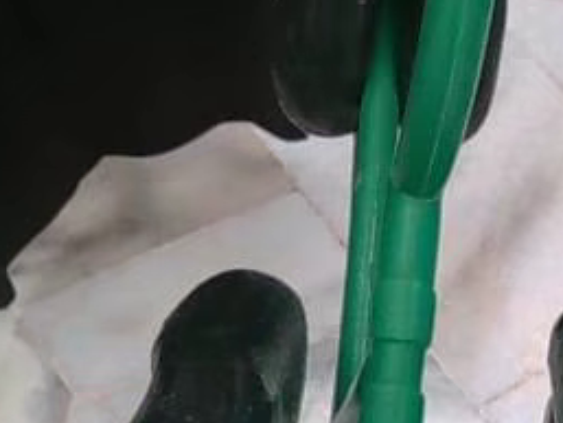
The surface at (244, 371) lies at roughly 7.8 cm from the camera.
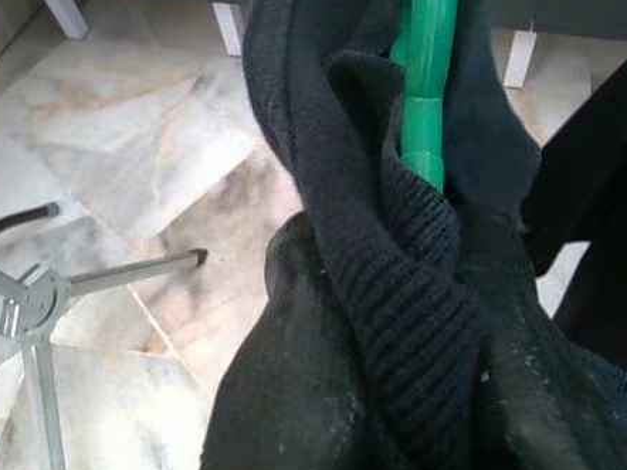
The surface at (290, 98) lies at roughly 9.9 cm from the camera.
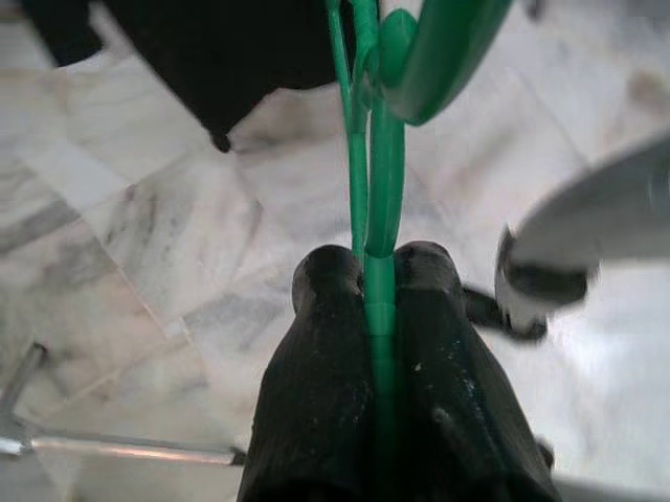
The surface at (85, 305) lies at roughly 83.1 cm from the camera.
